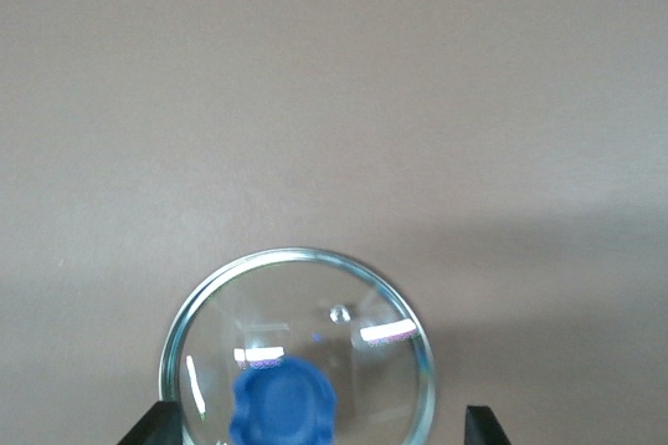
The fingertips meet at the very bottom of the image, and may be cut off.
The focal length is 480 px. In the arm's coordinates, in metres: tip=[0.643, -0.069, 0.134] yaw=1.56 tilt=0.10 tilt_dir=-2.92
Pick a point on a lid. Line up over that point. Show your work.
Lid: pixel (296, 366)
Spot straight below the gripper: (343, 353)
Offset right in the picture ≈ -0.021 m
Offset up in the picture ≈ 0.005 m (as if seen from straight overhead; perspective puts the point's pixel below the landing spot)
Picture right, in the arm's axes = (cos(yaw), sin(yaw)) = (cos(1.56), sin(1.56)) = (0.011, 1.000)
Picture up, in the arm's axes = (-sin(yaw), cos(yaw)) = (-1.000, 0.011)
Move = offset right × picture right + offset up × picture up = -0.021 × (0.011, 1.000) + 0.005 × (-1.000, 0.011) = (-0.005, -0.021) m
Goal = tip + move = (0.643, -0.069) + (-0.005, -0.021) = (0.638, -0.090) m
Length of the move = √((-0.005)² + (-0.021)²) = 0.022 m
Lined up to begin with (within 0.02 m)? 0.022 ≥ 0.02, so no
